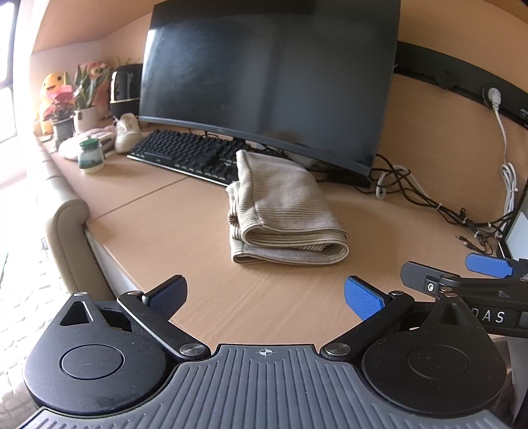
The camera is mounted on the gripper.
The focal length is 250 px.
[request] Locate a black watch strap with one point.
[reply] not in this picture
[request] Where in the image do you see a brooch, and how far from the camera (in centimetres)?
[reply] not in the image
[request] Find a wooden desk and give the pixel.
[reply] x=184, y=238
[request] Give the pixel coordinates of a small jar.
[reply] x=89, y=155
